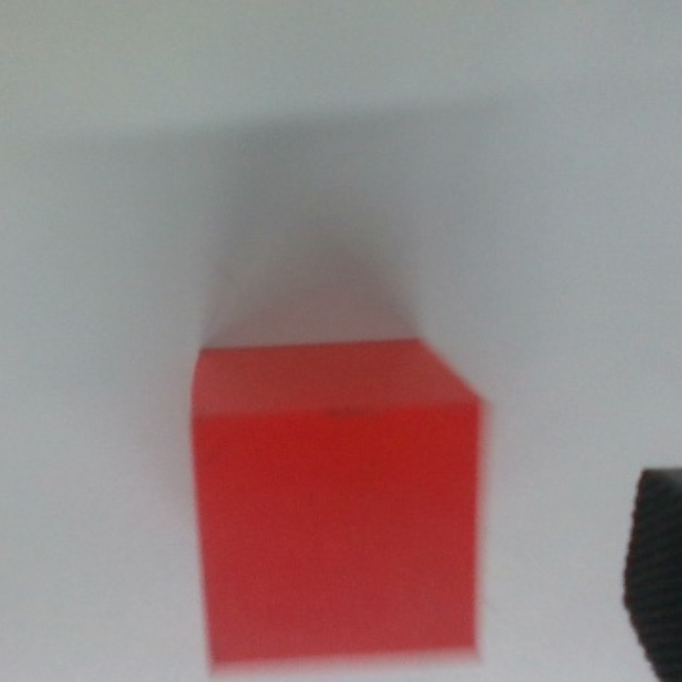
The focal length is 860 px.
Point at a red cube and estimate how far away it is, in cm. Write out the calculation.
Position in the image: (336, 425)
Edge pixels: (198, 507), (478, 494)
Apparent span = sqrt((478 - 198)^2 + (507 - 494)^2) = 280 px
Actual span ≈ 5.0 cm
Distance from the camera = focal length * actual span / apparent span = 860 * 5.0 / 280 = 15.4 cm
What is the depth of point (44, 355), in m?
0.19
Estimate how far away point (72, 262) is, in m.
0.19
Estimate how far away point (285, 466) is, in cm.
14.8
